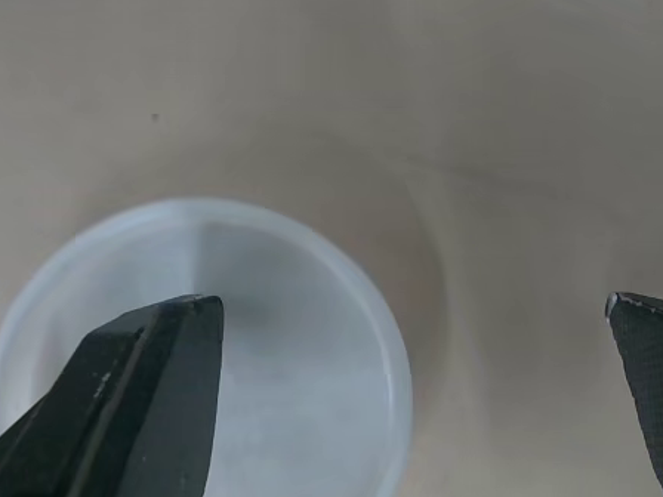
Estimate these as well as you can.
The real-world distance between point (8, 403) and point (406, 71) is approximately 3.5 in.
distance from point (33, 188) to point (150, 342) is roughly 1.8 in
The range from the camera to point (280, 98) is 3.9 in.
Point (252, 448) appears at a camera distance of 3.9 in.
Looking at point (150, 342) and point (8, 403), the camera sits closer to point (150, 342).
Relative to the camera, point (33, 188) sits at a depth of 4.0 in.
